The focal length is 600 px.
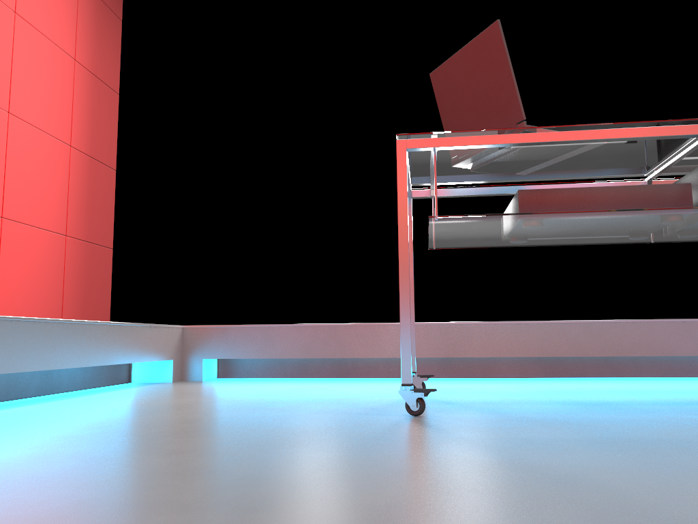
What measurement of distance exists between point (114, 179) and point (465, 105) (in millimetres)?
2756

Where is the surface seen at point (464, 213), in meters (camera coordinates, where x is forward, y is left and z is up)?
(3.49, -0.67, 0.28)

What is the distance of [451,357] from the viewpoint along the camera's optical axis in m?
2.62

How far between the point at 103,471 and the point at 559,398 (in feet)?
4.55

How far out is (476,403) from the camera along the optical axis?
1.69 metres

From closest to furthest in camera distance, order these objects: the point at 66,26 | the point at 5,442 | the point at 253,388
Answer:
the point at 5,442
the point at 253,388
the point at 66,26

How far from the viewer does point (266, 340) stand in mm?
2735

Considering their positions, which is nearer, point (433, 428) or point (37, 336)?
point (433, 428)

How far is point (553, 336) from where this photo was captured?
2578 mm

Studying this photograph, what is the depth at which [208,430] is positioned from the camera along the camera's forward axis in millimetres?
1237

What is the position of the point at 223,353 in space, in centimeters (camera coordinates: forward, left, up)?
(275, 57, -41)

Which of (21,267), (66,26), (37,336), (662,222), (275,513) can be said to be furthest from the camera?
(66,26)

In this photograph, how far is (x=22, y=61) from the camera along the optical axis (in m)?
2.94

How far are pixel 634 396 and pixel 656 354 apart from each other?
2.53 feet

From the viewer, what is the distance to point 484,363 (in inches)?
110

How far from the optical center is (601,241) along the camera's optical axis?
73.6 inches

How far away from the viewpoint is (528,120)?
3.52 metres

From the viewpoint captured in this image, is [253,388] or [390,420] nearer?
[390,420]

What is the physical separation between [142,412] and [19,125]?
2.00 metres

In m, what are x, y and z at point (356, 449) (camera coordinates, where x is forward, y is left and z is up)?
(1.00, -0.01, -0.31)

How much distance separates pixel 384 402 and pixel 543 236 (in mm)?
670

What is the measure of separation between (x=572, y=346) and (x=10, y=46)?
2.91 metres

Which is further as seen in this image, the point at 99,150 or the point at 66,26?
the point at 99,150
